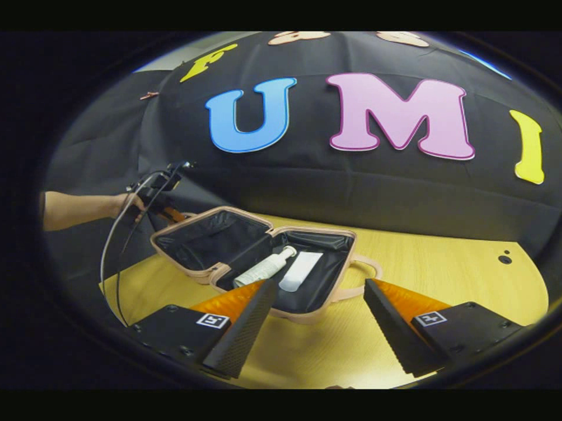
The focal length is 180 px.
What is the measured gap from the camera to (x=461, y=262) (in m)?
0.262

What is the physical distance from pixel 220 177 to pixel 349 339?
0.676 metres

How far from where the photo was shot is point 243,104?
42.4cm

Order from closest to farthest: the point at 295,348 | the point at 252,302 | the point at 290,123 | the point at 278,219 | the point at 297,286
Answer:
the point at 252,302
the point at 295,348
the point at 297,286
the point at 290,123
the point at 278,219

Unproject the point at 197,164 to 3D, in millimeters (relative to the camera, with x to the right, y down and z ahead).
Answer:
(-348, -216, 628)

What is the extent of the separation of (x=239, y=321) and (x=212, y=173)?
65.2 cm

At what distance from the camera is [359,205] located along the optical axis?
471 millimetres

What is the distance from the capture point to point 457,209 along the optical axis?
0.308 metres

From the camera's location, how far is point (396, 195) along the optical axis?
0.399 m

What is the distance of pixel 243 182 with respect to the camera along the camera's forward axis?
2.004ft

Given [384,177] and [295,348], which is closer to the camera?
[295,348]

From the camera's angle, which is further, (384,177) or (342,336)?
(384,177)

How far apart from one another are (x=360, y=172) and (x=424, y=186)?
7.17 inches

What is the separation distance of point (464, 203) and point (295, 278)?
0.527 meters

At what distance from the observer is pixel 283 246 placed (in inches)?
19.04

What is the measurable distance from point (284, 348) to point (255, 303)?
0.703ft

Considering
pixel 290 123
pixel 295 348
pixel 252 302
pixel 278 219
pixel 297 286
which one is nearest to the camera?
pixel 252 302

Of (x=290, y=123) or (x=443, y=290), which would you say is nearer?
(x=443, y=290)

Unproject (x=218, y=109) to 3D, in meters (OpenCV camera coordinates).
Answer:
(-0.230, -0.378, 0.449)

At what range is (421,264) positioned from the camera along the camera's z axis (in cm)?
31.4

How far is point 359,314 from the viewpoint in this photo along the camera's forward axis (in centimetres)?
23.7

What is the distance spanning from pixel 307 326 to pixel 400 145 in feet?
1.596

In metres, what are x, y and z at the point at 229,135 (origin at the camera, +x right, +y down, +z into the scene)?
(-0.176, -0.272, 0.497)
